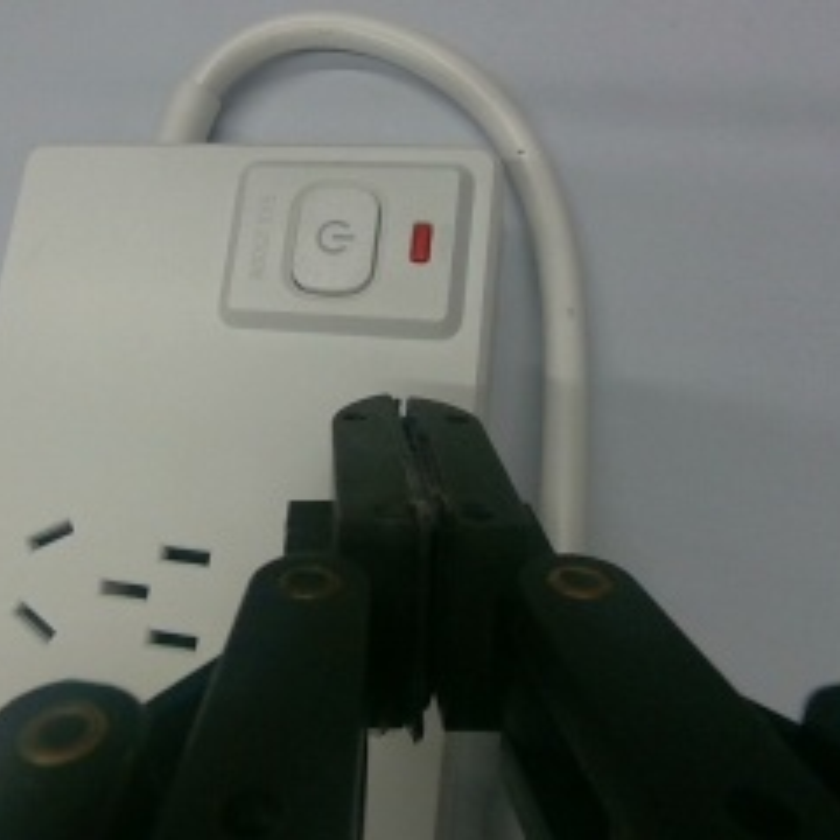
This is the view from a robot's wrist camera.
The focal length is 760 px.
After a left-right flip of the image, is the red light located at (x=421, y=236) to the left or right of the power strip located at (x=246, y=285)?
Answer:
left
If this photo were rotated a quarter turn counterclockwise, would the power strip located at (x=246, y=285) end up below or above the red light located at (x=421, y=236)?
Answer:
below
